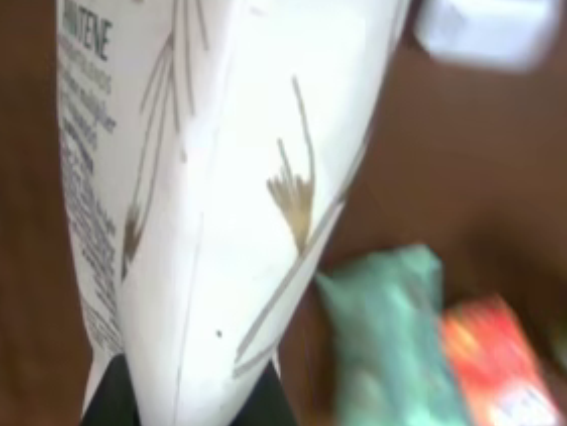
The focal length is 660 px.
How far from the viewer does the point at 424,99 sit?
0.56 metres

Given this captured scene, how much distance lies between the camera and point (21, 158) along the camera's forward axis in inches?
19.69

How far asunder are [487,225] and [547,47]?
18.6 centimetres

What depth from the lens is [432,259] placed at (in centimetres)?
49.3

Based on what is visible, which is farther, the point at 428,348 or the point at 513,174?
the point at 513,174

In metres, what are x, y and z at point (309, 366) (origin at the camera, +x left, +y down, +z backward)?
(-0.015, 0.101, -0.455)

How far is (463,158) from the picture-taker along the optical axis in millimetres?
536

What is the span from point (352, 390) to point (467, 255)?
0.480 feet

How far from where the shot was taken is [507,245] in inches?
19.99

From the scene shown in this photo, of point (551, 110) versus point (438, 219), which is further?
point (551, 110)

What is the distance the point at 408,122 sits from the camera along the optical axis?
21.51 inches

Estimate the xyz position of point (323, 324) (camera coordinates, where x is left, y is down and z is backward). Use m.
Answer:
(-0.025, 0.075, -0.468)

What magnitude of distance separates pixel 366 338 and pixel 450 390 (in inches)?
2.21

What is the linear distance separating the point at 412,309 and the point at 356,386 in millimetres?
65

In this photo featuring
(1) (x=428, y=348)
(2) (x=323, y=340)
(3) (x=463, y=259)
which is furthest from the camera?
(3) (x=463, y=259)

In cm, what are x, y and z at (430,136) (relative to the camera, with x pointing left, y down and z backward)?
(-11.4, -6.2, -54.2)

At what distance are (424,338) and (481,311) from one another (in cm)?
4.7

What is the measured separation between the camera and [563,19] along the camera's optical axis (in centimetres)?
60.7

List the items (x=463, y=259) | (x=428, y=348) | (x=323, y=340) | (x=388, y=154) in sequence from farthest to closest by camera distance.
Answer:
(x=388, y=154) → (x=463, y=259) → (x=323, y=340) → (x=428, y=348)

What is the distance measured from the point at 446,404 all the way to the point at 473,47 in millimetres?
290

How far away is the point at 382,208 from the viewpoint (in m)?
0.51

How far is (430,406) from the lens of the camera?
0.41 meters

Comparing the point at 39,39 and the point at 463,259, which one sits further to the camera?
the point at 39,39
